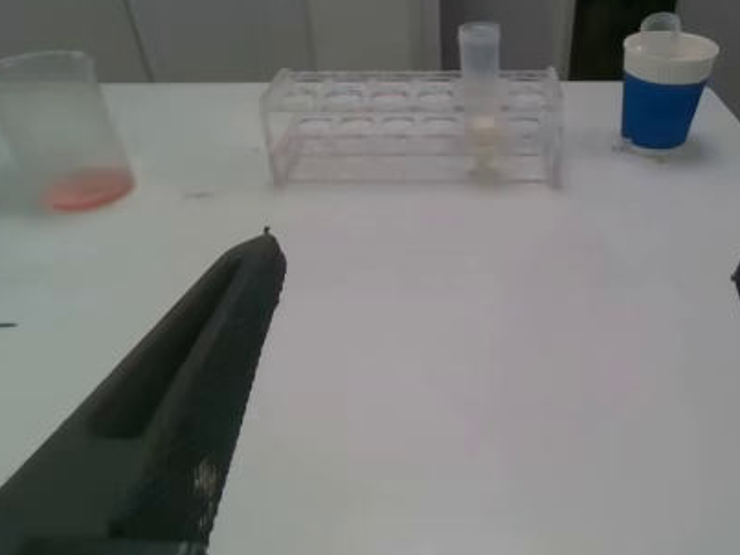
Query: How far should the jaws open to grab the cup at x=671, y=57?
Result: roughly 7 centimetres
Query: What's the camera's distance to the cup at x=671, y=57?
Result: Its depth is about 50 centimetres.
